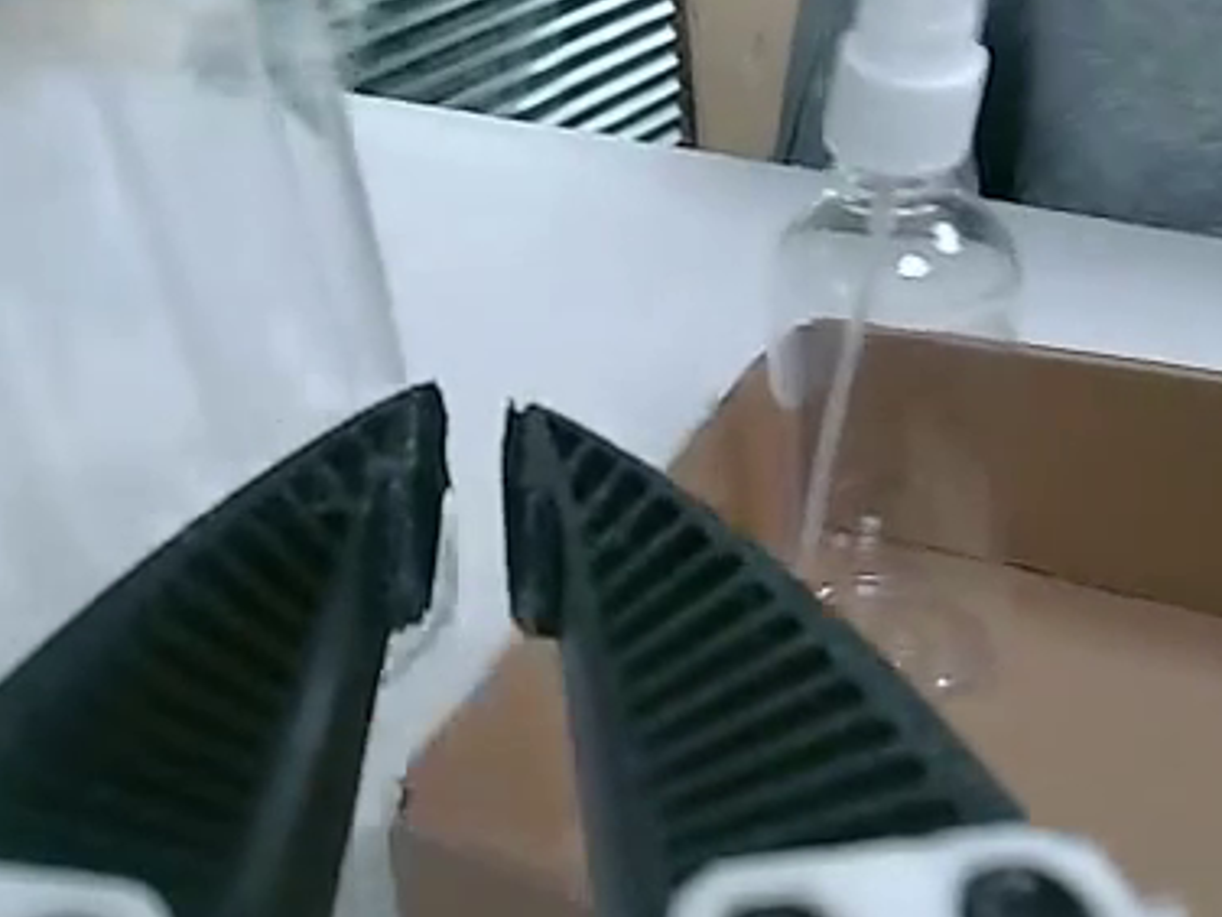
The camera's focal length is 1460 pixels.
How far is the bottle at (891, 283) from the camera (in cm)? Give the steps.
Real size ≈ 4.3 cm
Edges: (774, 279), (1018, 288)
Apparent size = √((1018 − 774)² + (288 − 279)²) = 244 px
Distance from the camera = focal length × real size ÷ apparent size = 1460 × 4.3 ÷ 244 = 25.7 cm
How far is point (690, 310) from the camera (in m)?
0.47
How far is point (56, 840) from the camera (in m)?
0.09
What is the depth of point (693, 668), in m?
0.10
